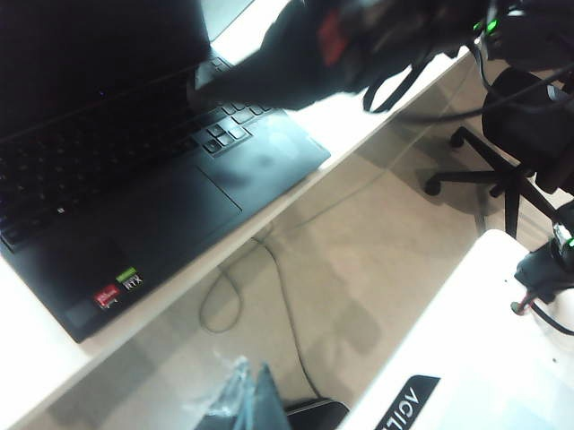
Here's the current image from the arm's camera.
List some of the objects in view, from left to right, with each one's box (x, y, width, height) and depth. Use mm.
1. black laptop: [0, 0, 329, 341]; 407 mm
2. black office chair: [425, 68, 149, 169]; 1356 mm

